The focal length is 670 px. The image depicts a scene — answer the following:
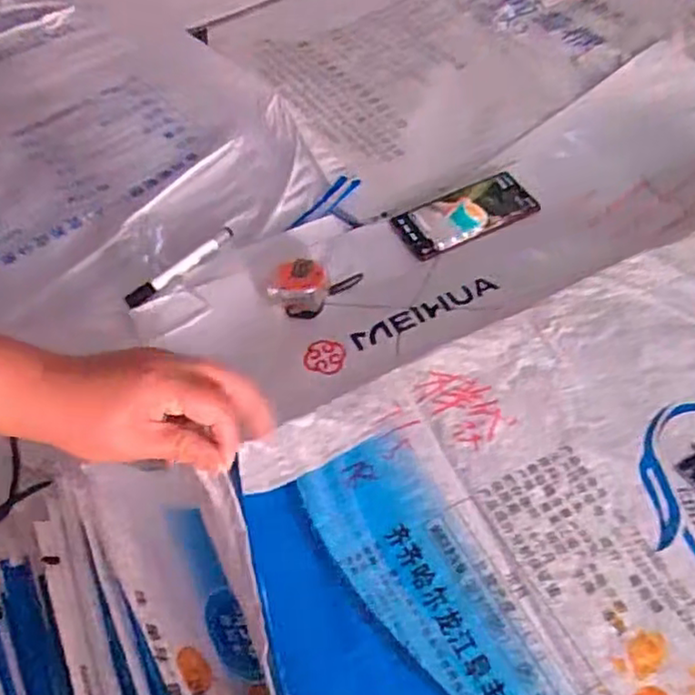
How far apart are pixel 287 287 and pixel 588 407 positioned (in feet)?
1.063

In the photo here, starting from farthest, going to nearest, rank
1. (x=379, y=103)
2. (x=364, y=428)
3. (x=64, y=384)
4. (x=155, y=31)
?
(x=155, y=31)
(x=379, y=103)
(x=364, y=428)
(x=64, y=384)

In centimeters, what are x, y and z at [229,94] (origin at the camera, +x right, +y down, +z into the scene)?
(-16.9, -36.3, 95.7)

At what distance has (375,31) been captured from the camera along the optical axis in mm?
973

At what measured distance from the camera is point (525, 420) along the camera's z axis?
1.899 ft

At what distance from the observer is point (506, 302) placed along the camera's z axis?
71.0 centimetres

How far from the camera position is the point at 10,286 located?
778 mm

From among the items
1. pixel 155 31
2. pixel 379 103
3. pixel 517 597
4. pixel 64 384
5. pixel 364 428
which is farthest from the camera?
pixel 155 31

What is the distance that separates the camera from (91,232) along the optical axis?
0.797 metres

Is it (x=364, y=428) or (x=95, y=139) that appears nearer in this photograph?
(x=364, y=428)

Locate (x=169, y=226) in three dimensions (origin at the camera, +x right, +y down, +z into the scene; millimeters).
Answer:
(-213, -144, 798)

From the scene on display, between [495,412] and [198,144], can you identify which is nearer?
[495,412]

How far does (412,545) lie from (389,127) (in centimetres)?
57.6

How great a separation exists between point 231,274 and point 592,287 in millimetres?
377

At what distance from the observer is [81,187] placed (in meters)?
0.840

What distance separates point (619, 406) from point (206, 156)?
597 mm

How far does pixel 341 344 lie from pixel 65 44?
704 millimetres

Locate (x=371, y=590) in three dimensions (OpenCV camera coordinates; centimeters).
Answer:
(1.8, 18.5, 50.9)

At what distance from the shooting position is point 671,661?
465 millimetres

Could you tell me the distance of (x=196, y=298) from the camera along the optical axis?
723mm

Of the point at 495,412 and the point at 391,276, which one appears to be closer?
the point at 495,412

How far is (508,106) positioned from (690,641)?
0.684 meters

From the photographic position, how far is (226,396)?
16.91 inches
